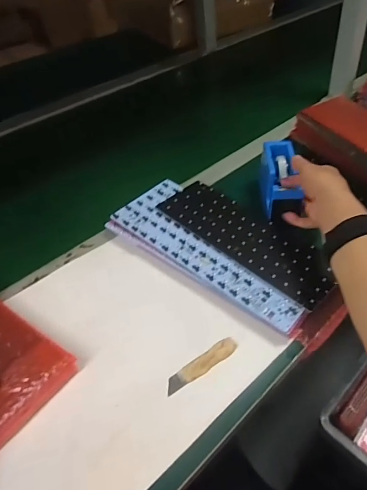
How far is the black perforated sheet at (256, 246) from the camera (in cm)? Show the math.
Edges: (179, 191), (330, 290)
Actual size parallel to the image plane ≈ 24.9 cm
Size in pixels = sqrt((330 - 179)^2 + (290 - 191)^2) = 181 px
Focal length ≈ 380 px
Distance from the camera = focal length * actual size / size in pixels = 380 * 24.9 / 181 = 52.3 cm
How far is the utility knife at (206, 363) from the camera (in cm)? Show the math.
Edges: (167, 389), (235, 341)
Actual size parallel to the image plane ≈ 9.3 cm
Size in pixels = sqrt((235 - 167)^2 + (389 - 341)^2) = 83 px
Distance from the camera = focal length * actual size / size in pixels = 380 * 9.3 / 83 = 42.6 cm
